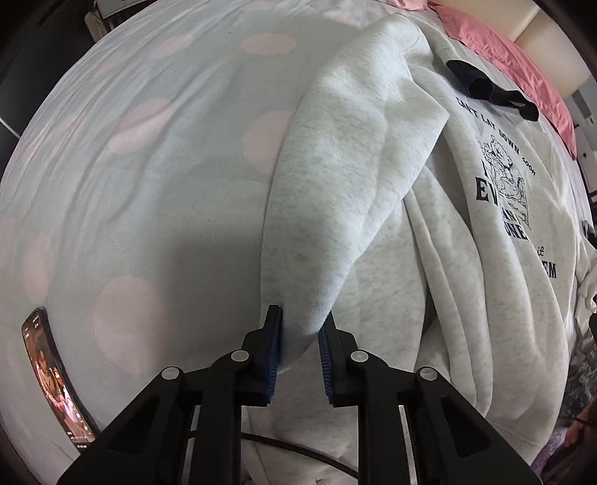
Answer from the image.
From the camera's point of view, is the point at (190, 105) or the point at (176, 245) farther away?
the point at (190, 105)
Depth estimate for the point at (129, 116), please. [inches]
6.1 inches
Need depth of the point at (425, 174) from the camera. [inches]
5.9 inches
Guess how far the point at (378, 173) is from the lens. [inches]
5.2 inches
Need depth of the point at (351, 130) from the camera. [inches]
5.2 inches
